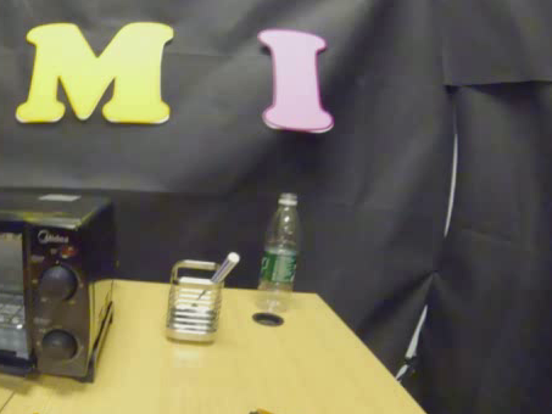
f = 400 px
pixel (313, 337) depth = 56.0 cm
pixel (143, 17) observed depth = 81.0 cm
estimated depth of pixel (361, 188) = 92.4 cm
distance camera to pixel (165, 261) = 83.6 cm
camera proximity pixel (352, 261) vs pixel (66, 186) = pixel (66, 186)
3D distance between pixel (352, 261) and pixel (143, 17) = 82.5 cm
